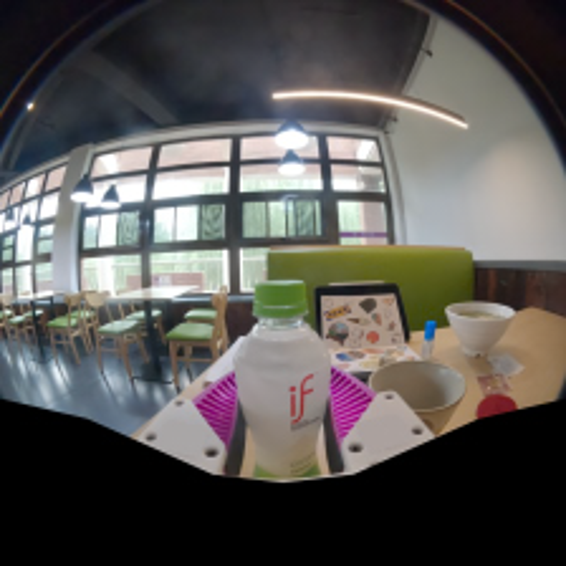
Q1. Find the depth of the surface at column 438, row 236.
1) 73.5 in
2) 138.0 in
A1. 1)

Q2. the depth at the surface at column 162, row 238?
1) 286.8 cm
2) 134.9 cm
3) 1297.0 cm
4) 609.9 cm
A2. 1)

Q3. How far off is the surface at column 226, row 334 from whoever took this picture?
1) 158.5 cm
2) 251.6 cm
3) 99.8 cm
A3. 2)

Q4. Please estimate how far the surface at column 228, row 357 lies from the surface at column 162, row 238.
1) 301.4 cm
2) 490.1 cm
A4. 1)

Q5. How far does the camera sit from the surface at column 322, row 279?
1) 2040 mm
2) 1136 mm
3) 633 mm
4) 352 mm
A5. 2)

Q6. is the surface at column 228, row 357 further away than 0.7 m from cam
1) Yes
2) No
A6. 2)

